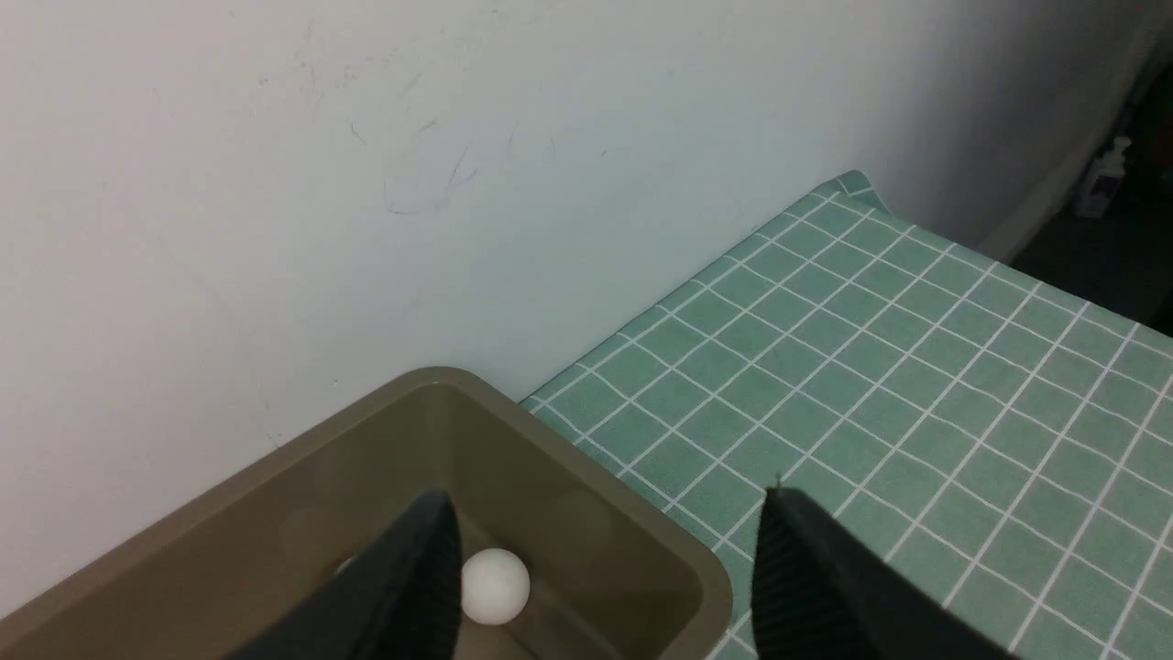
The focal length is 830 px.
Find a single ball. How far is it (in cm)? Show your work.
Pixel: (495, 586)
Endpoints: (496, 547), (496, 625)
Size in pixels = 625 - 547 = 78 px
Real size ≈ 4.0 cm
Depth = focal length * real size / size in pixels = 830 * 4.0 / 78 = 42.6 cm
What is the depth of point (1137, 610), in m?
0.497
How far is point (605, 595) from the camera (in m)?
0.442
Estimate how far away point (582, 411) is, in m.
0.602
